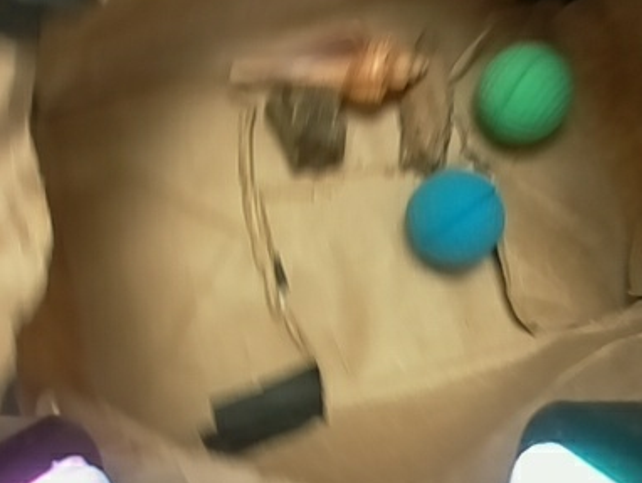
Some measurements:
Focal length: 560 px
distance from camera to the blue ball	21.6 centimeters
